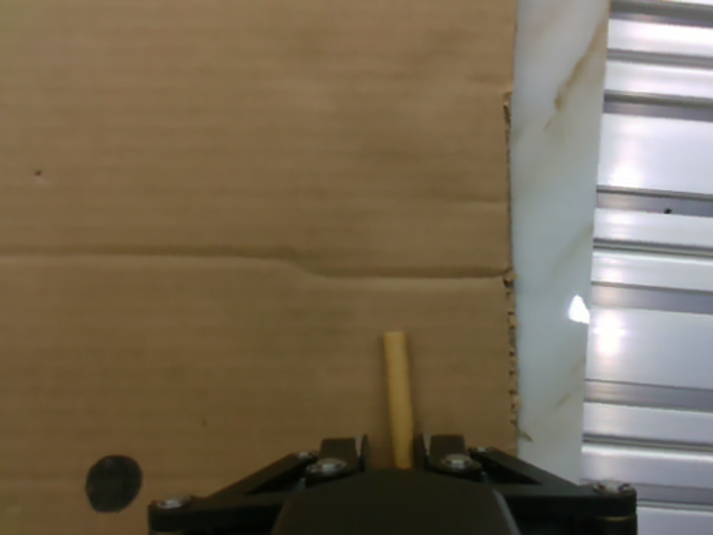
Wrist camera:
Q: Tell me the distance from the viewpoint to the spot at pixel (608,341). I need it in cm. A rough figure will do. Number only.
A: 27
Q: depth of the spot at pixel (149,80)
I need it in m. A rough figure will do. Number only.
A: 0.27
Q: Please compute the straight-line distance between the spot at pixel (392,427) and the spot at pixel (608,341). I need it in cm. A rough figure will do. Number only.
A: 9
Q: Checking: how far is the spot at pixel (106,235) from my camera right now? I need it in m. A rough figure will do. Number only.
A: 0.27
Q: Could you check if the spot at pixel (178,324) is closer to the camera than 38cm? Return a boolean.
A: True
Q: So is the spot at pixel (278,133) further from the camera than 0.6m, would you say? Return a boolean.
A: False
